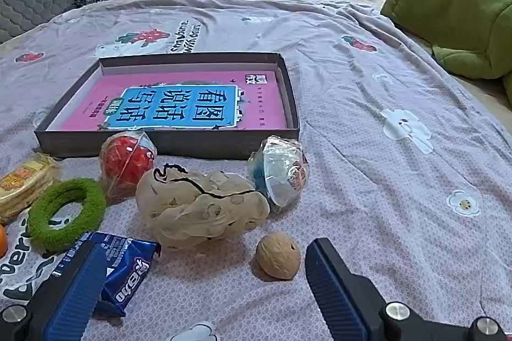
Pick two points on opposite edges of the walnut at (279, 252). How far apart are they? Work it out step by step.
Real span ≈ 3.4 cm
Opposite edges: (271, 280), (285, 233)
Span in pixels = √((285 − 271)² + (280 − 233)²) = 49 px
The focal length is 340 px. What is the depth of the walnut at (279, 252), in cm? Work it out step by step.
Distance from the camera = focal length × real span ÷ span in pixels = 340 × 3.4 ÷ 49 = 23.6 cm
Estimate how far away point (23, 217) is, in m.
0.286
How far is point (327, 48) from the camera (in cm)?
58.9
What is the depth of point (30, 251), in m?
0.253
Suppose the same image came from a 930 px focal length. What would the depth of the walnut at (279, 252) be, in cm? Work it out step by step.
Distance from the camera = focal length × real span ÷ span in pixels = 930 × 3.4 ÷ 49 = 64.5 cm
